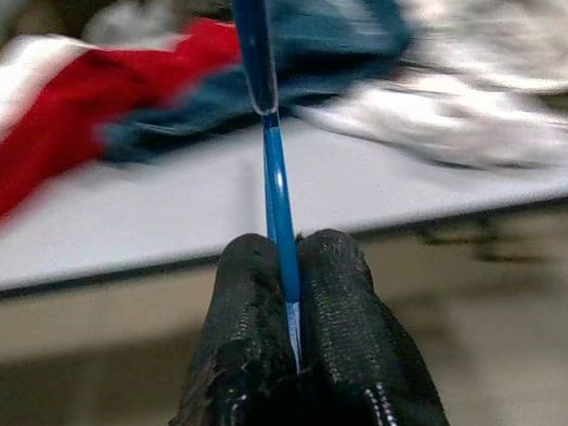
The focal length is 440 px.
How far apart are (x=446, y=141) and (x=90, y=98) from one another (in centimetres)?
30.2

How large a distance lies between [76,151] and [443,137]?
31.5cm

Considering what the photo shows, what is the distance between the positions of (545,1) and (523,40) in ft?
0.191

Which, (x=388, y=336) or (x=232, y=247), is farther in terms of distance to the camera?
(x=232, y=247)

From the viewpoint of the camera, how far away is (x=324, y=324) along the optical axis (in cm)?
6.4

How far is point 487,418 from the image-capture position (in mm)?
885

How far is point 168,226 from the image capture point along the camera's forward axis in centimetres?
31.7

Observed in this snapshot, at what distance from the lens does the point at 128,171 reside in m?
0.393

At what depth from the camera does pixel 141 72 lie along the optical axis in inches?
15.92

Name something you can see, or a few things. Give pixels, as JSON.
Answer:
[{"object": "hanger", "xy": [279, 199]}]

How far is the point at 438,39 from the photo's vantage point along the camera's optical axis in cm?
43.2

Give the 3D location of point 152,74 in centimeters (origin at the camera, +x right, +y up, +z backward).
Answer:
(-12.5, 13.2, -41.1)

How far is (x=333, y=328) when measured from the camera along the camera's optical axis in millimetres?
63

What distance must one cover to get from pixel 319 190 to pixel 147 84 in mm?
200

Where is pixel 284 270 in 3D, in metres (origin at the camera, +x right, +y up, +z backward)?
(0.000, -0.010, -0.079)

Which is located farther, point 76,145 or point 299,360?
point 76,145

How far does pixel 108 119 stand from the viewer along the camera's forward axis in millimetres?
392

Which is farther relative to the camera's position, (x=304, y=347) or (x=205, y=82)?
(x=205, y=82)
